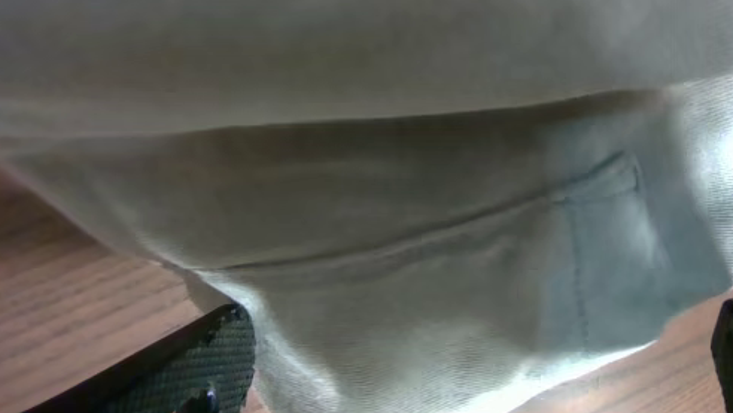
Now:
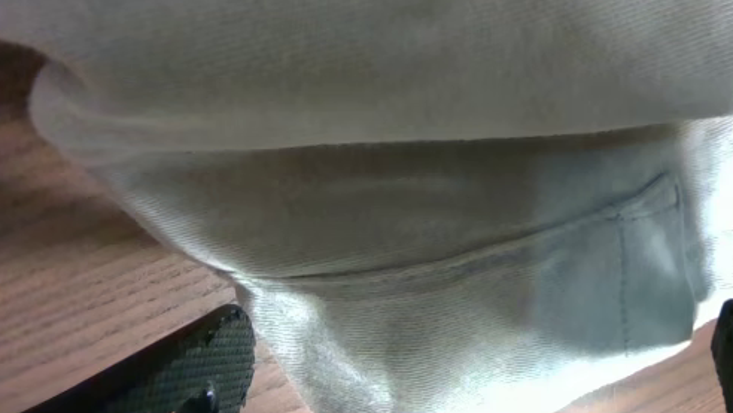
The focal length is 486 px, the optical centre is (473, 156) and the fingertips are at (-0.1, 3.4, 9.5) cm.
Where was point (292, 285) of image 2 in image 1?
[231, 276]
